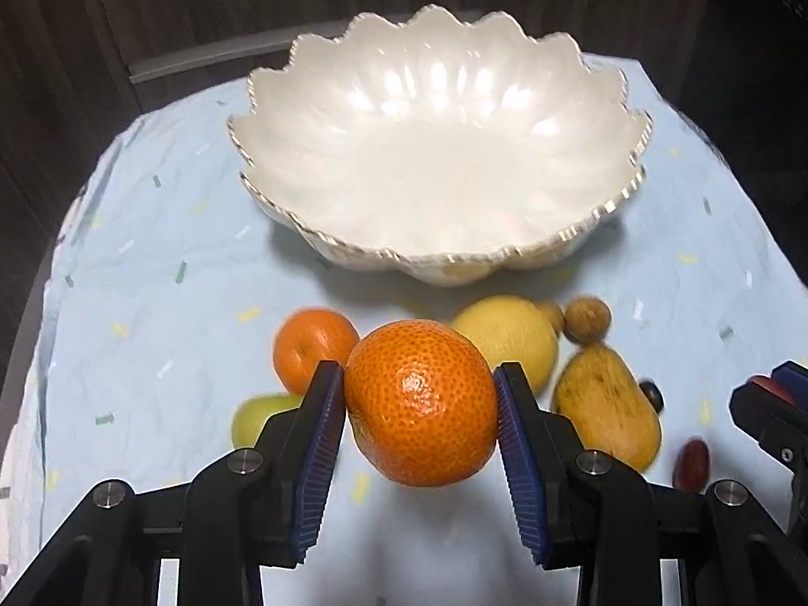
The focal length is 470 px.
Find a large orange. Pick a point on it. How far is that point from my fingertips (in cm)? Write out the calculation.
Where the fingertips would meet: pixel (418, 378), depth ≈ 13.1 cm
Large orange: pixel (417, 382), depth ≈ 10.3 cm
Ahead = object depth - fingertip depth = 10.3 - 13.1 = -2.8 cm
Right of the fingertips ≈ 0.0 cm
Down from the fingertips ≈ -0.7 cm
Straight-line distance = sqrt(ahead^2 + right^2 + down^2) = sqrt((-2.8)^2 + 0.0^2 + (-0.7)^2) = 2.9 cm
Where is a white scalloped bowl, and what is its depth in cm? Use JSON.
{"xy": [434, 147], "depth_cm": 35.8}
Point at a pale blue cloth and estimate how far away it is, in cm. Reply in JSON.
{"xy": [171, 289], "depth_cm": 27.6}
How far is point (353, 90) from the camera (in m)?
0.38
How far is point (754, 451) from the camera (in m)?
0.20
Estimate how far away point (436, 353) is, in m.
0.11
